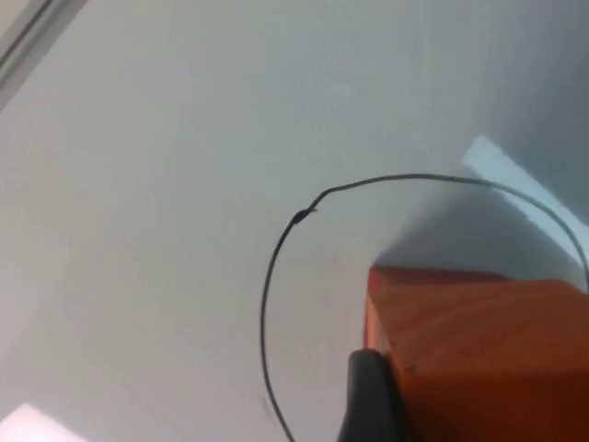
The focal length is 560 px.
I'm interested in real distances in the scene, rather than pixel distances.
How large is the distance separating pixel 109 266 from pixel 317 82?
11.6cm

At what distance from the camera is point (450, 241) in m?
0.23

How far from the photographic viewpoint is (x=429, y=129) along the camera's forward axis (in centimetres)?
23.1

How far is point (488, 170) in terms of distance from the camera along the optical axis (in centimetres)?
23.2

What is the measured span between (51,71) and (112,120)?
0.03 m

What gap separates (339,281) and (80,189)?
0.12m

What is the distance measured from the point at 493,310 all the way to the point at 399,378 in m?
0.04

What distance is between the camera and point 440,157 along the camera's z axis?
232mm

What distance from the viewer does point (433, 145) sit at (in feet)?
0.76

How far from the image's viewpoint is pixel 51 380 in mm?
244

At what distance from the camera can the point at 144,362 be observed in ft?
0.79

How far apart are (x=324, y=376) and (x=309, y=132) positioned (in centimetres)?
10.2

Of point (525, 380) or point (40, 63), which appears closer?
point (525, 380)

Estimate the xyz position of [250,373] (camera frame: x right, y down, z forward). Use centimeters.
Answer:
(-2.0, 6.0, 24.0)

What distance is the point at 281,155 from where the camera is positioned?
9.20 inches

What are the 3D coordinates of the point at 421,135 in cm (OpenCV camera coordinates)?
(5.0, -3.9, 23.2)

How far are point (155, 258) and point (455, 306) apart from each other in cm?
13.8

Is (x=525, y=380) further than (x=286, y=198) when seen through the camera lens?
No

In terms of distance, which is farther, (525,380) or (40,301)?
(40,301)

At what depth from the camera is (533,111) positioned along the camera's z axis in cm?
23.0

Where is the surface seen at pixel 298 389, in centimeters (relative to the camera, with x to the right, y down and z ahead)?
(0.0, 6.7, 24.0)
